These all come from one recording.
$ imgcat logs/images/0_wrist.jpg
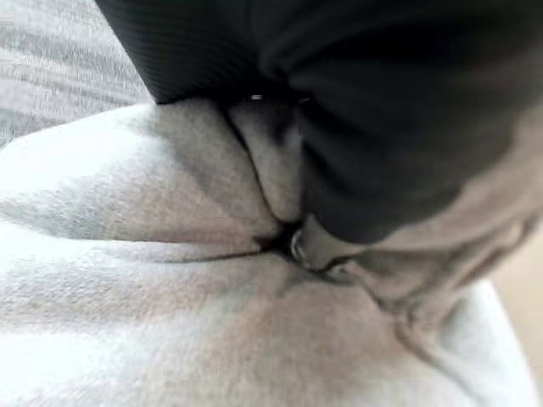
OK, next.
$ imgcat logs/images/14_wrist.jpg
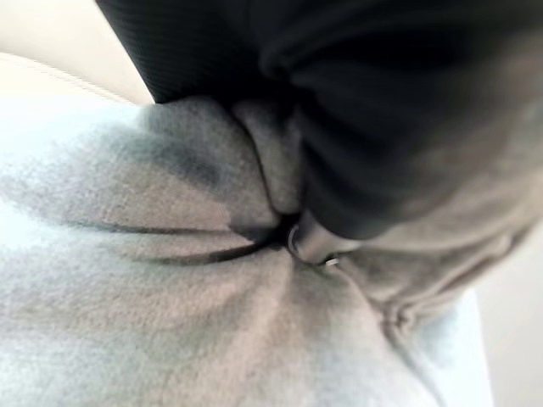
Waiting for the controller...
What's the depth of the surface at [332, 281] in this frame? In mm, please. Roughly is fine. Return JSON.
{"result_mm": 104}
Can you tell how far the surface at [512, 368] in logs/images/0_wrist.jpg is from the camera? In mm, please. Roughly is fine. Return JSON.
{"result_mm": 92}
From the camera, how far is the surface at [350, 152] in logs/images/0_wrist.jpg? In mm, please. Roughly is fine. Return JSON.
{"result_mm": 62}
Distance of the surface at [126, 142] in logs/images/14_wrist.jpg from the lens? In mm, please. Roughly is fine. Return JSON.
{"result_mm": 87}
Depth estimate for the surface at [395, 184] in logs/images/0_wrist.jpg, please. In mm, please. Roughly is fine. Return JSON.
{"result_mm": 62}
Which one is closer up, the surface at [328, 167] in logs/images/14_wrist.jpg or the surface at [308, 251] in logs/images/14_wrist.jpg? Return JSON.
{"result": "surface at [328, 167] in logs/images/14_wrist.jpg"}
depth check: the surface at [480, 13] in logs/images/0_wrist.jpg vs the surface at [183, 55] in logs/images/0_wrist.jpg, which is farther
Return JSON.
{"result": "surface at [183, 55] in logs/images/0_wrist.jpg"}
